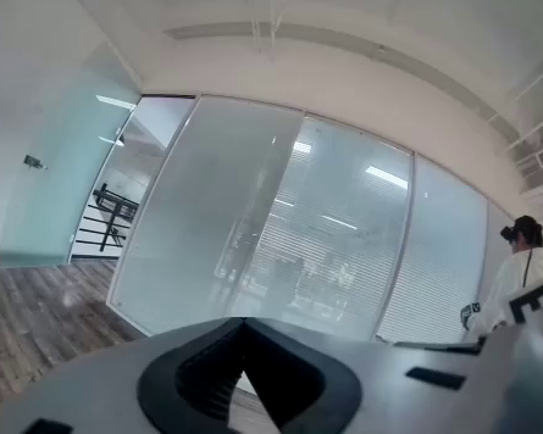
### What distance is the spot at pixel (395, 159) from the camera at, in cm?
The depth is 161.9 cm.

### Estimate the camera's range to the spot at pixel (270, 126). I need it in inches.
Around 66.6 in.

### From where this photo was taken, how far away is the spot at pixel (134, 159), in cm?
Around 256.9 cm.

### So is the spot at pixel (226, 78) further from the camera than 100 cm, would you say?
Yes

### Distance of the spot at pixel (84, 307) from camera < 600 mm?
No

